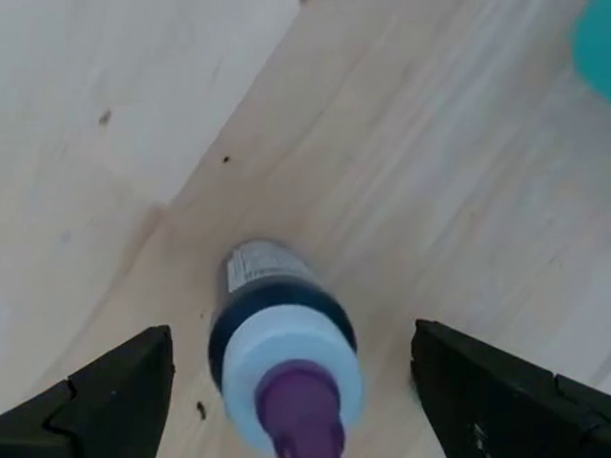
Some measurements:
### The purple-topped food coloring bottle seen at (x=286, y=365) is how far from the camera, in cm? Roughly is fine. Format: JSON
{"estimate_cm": 8}

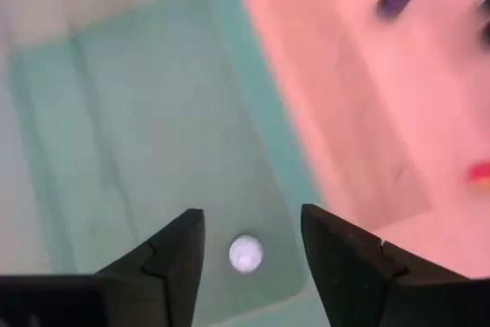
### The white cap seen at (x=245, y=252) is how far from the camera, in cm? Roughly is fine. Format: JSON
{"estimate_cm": 16}

